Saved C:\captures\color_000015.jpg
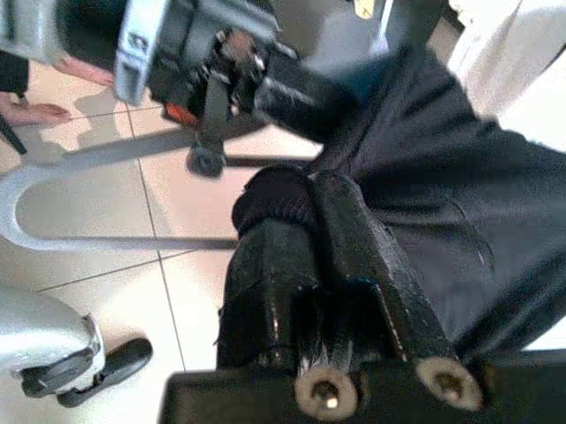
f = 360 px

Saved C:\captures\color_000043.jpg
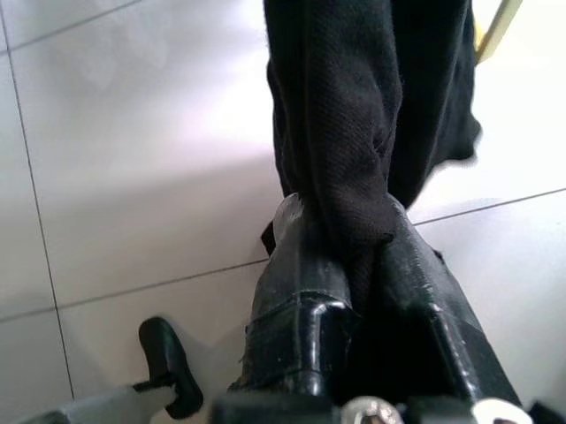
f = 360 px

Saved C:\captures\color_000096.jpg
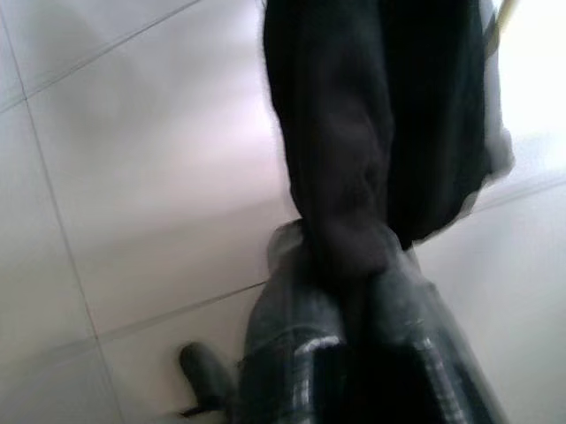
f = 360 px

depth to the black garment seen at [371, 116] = 7.3 cm
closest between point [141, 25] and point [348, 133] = Point [348, 133]
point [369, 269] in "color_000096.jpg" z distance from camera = 6.4 cm
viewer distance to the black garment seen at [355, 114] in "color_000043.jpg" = 6.1 cm
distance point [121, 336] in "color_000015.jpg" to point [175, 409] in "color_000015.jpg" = 79.9 cm
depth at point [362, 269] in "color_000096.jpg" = 6.4 cm
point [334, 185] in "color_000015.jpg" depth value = 7.9 cm
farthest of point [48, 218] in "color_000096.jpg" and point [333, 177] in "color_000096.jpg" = Point [48, 218] in "color_000096.jpg"
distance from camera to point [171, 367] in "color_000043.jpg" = 60.7 cm
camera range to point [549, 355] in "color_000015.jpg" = 5.8 cm
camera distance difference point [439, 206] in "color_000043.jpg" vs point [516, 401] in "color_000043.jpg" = 53.3 cm
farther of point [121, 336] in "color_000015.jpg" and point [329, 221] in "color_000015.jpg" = Point [121, 336] in "color_000015.jpg"
